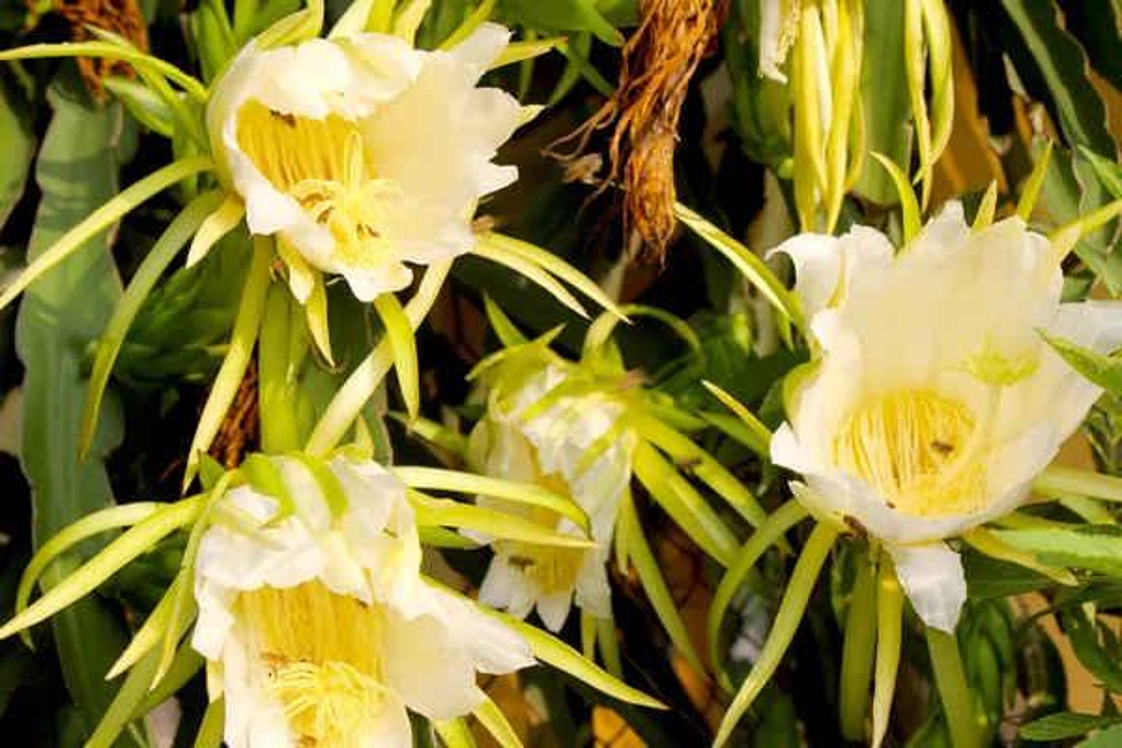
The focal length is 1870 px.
> Length of the green stalk near (234, 354) (longest side)?
5.6 inches.
> will need to grip the flower stalk near (859, 651), how wide is it
0.7 inches.
> In the real world, how long is the green leaf near (137, 300)?
6.1 inches.
> what is distance of the flower stalk near (859, 651) to the camera
42.0 inches.
> Can you tell how far the green stalk near (234, 354) is from the camera?
39.4 inches.
> Find the true width of the white flower near (361, 152).
6.1 inches.
